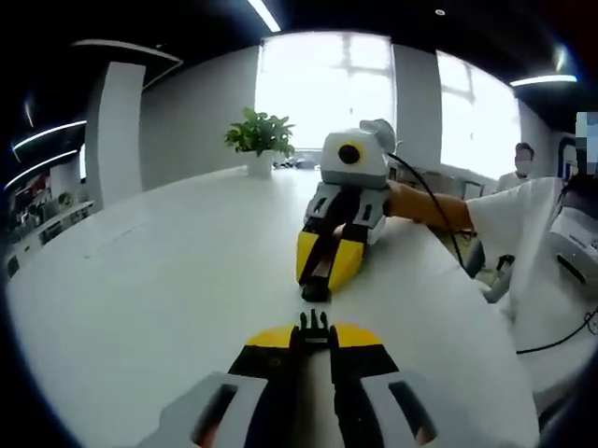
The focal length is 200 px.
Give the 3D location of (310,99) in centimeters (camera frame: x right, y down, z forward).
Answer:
(3.9, -159.3, 193.3)

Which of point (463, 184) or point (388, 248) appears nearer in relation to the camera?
point (388, 248)

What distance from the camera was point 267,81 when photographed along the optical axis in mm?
1875

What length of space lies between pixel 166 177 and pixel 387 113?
3.264 meters

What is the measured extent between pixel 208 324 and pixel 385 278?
17.4 cm

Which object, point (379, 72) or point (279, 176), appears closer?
point (279, 176)

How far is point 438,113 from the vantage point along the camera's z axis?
5.429 ft

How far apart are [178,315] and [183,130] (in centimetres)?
303.3

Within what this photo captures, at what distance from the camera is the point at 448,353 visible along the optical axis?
0.099 metres

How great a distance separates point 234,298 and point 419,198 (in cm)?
31.1

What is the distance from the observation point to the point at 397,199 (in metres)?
0.276

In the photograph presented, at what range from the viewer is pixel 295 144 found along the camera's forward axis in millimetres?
2181

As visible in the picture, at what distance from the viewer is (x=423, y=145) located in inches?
73.70

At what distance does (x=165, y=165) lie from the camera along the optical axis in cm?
237.8

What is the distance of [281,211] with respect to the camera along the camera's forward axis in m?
0.399

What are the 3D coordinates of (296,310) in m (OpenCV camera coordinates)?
(-0.009, 0.062, 0.155)

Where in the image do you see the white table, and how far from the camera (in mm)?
(139,280), 169 mm

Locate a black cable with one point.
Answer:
(433,196)

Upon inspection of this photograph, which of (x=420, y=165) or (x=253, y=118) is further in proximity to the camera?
(x=420, y=165)

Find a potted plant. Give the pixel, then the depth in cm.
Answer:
[260,137], 85.9 cm
